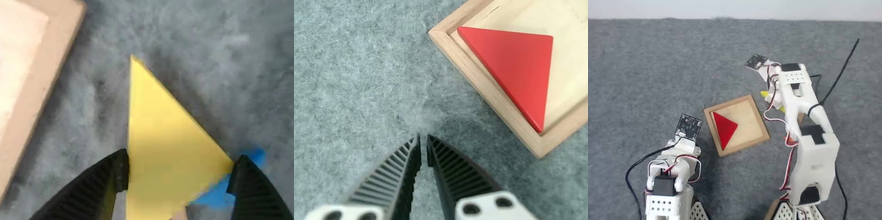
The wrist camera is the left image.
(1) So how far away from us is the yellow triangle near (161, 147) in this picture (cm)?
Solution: 11.4
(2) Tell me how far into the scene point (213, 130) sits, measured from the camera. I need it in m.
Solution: 0.131
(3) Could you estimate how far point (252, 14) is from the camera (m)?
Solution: 0.112
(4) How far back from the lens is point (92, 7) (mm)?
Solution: 107
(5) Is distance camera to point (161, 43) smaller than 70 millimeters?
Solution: Nope
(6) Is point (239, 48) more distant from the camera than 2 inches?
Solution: Yep
